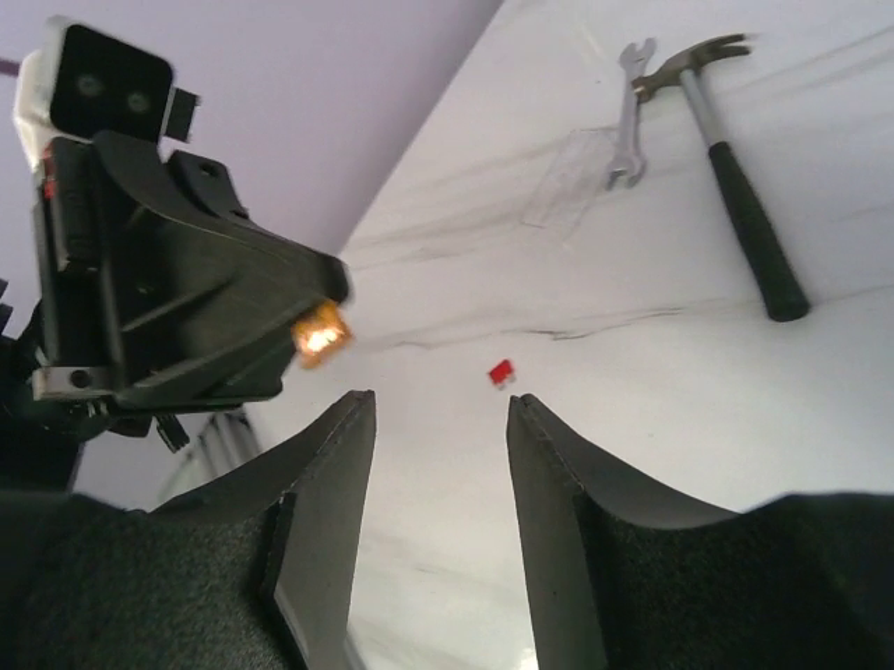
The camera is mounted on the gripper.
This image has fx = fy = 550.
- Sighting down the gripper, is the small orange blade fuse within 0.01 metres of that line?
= no
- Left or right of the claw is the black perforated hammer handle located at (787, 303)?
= right
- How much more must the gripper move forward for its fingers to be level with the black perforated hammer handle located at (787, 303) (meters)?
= 0.115
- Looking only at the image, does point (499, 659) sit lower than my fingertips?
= yes
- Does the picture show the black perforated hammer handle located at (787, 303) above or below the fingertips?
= above
